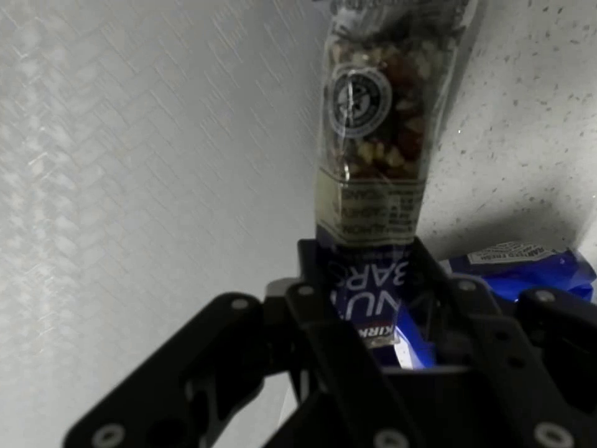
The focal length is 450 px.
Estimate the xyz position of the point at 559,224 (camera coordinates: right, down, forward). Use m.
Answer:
(0.156, 0.000, 0.280)

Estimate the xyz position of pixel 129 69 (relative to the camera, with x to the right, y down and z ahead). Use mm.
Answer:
(-73, -67, 193)

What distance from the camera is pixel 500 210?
266mm

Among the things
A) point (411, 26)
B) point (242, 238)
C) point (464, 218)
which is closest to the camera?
point (411, 26)

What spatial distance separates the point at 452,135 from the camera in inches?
9.38

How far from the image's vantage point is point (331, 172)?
13.8 centimetres

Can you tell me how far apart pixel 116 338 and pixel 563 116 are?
0.902 ft

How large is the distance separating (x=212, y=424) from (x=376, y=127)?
87mm

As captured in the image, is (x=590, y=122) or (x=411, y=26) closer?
(x=411, y=26)

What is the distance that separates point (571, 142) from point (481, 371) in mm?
209

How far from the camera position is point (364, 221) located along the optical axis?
14.1 centimetres

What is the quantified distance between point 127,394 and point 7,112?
164 mm

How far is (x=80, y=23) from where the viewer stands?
181 millimetres

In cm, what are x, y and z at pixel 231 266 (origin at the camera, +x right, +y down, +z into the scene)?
(-3.7, 2.3, 25.1)

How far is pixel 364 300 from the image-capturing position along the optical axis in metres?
0.156

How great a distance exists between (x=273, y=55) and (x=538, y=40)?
0.127 meters

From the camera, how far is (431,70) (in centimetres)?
12.2

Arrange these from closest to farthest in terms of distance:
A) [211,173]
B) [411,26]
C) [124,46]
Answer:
[411,26] → [124,46] → [211,173]

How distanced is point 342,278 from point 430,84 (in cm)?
6.5

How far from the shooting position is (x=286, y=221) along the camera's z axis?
244 mm

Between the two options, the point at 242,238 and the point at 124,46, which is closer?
the point at 124,46

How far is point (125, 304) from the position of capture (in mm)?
252

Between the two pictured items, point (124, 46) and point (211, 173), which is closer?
point (124, 46)
